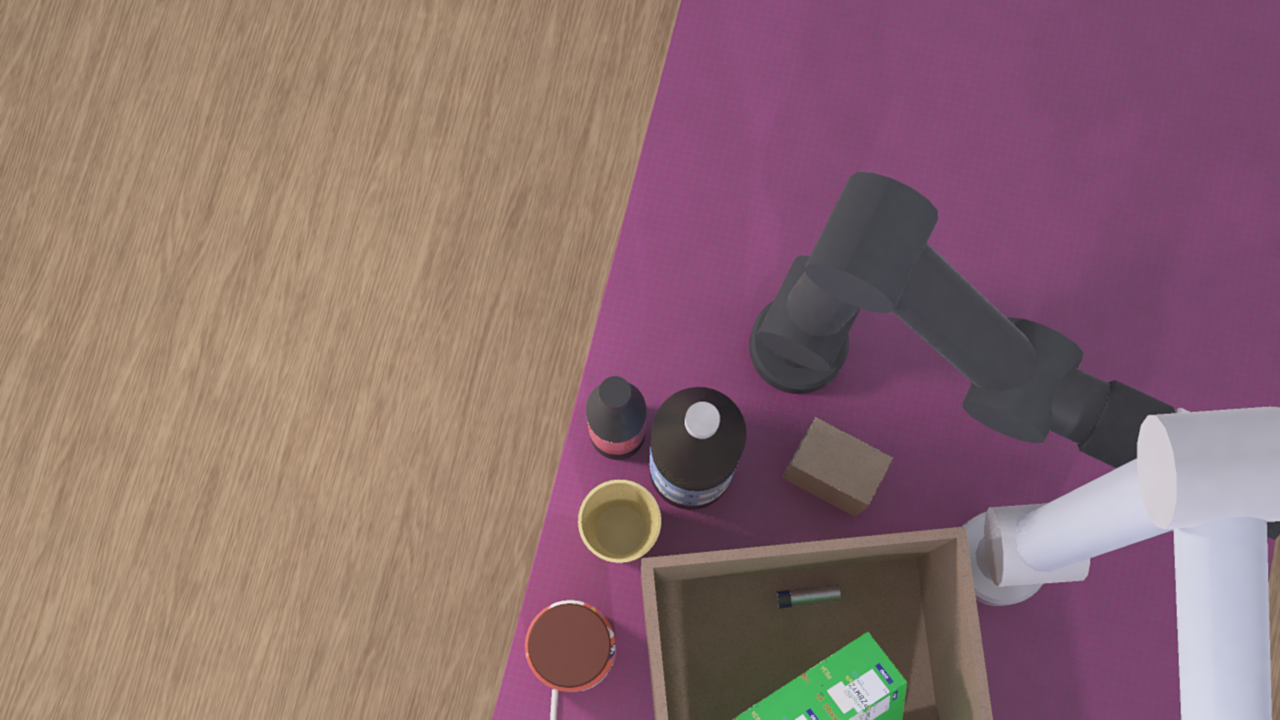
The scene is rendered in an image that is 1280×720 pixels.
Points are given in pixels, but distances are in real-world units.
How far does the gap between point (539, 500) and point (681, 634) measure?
0.831m

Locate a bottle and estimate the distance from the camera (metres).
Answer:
[695, 447], 1.420 metres

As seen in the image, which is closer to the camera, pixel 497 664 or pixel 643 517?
pixel 643 517

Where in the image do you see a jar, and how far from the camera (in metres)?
(570, 646), 1.557 metres

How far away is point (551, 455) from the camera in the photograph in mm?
2474

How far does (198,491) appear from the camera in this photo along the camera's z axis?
8.074 ft

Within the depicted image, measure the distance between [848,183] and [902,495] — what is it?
49.7cm

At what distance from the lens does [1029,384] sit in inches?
55.06

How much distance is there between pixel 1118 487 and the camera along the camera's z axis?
115.6cm

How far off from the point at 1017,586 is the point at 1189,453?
65.9cm

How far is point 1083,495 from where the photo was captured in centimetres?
125.4

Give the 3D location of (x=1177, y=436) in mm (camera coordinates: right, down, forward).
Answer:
(341, 49, 1007)

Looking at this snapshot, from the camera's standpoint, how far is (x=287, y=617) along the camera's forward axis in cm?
242.1

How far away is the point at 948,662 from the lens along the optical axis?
1554 millimetres

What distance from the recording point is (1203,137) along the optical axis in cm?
177.4

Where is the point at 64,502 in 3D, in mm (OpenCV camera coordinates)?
(-891, 221, 2457)

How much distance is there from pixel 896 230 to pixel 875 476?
0.400m

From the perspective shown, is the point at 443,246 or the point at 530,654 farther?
the point at 443,246

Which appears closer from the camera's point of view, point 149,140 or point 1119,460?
point 1119,460
